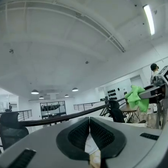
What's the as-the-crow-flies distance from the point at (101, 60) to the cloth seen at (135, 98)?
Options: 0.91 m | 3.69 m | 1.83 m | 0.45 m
3.69 m

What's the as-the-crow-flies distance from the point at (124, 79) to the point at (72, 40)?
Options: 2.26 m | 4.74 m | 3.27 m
4.74 m

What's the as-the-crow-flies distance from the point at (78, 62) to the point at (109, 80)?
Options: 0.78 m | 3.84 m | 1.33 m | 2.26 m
2.26 m

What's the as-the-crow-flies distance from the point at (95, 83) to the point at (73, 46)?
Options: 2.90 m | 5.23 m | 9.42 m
2.90 m

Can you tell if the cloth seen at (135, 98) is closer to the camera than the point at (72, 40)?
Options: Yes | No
Yes

